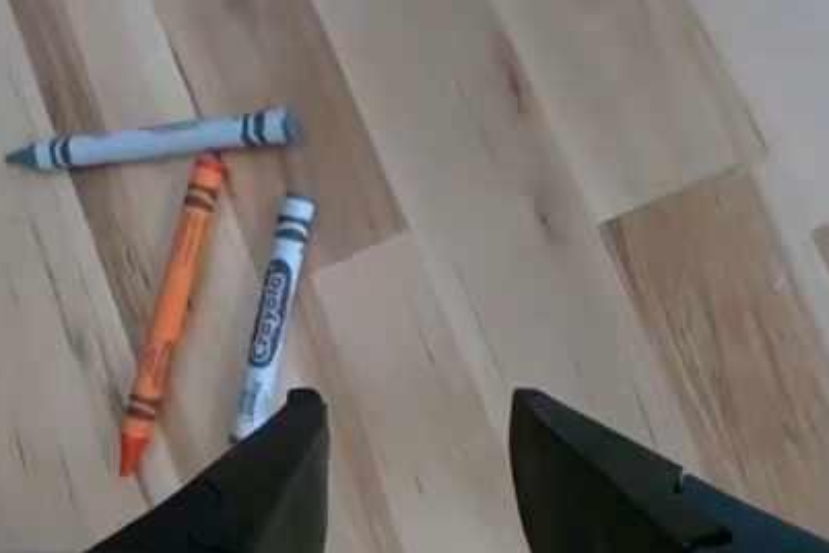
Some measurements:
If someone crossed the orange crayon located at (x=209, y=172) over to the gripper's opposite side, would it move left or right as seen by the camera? right
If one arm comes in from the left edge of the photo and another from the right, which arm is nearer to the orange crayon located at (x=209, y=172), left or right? left
